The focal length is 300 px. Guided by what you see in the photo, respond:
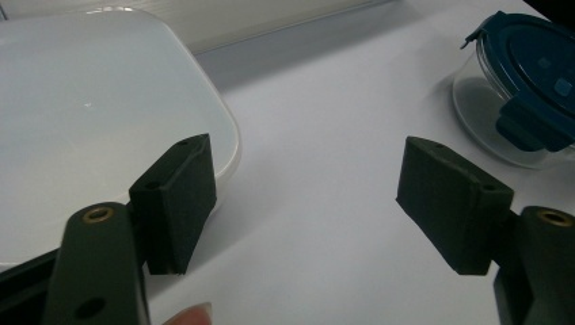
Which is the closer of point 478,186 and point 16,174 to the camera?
point 478,186

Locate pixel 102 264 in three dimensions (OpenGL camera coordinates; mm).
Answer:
(-36, -20, -56)

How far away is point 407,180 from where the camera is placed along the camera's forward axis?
0.330 ft

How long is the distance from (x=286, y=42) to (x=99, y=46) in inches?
6.77

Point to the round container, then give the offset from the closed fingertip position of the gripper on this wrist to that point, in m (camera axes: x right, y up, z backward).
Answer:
[529, 75], offset (0.191, 0.066, -0.128)

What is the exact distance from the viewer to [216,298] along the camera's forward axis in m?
0.163

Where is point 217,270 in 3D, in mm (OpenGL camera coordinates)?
(-41, -62, -170)

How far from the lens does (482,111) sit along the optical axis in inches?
11.79

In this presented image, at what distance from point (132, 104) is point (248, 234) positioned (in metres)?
0.099

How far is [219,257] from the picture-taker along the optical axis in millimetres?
174

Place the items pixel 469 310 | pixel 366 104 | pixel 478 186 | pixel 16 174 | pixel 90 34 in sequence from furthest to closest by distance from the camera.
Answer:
pixel 366 104, pixel 469 310, pixel 90 34, pixel 16 174, pixel 478 186

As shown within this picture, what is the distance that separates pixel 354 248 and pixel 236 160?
0.351 ft

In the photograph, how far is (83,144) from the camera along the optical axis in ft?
0.411

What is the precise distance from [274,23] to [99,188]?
22.1 centimetres

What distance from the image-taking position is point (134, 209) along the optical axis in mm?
71

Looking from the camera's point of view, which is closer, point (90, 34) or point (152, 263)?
point (152, 263)

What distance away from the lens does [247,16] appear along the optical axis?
0.266 m

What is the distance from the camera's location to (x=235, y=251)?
0.584 feet
